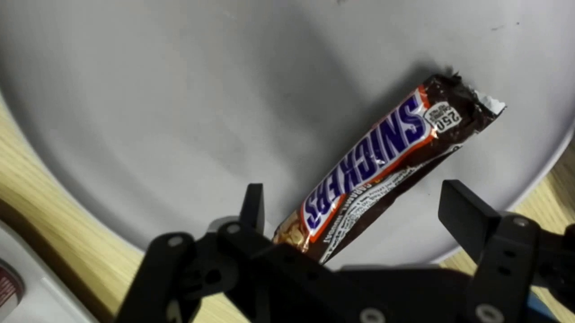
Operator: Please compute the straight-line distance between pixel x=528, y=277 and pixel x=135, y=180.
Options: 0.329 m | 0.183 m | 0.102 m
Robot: 0.183 m
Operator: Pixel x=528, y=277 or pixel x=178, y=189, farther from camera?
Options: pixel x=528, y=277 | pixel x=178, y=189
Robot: pixel x=178, y=189
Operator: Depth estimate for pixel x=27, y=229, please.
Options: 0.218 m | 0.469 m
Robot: 0.218 m
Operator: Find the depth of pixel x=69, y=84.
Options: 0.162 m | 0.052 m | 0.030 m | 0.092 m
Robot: 0.162 m
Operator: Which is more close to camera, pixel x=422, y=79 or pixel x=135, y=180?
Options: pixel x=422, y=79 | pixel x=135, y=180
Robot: pixel x=422, y=79
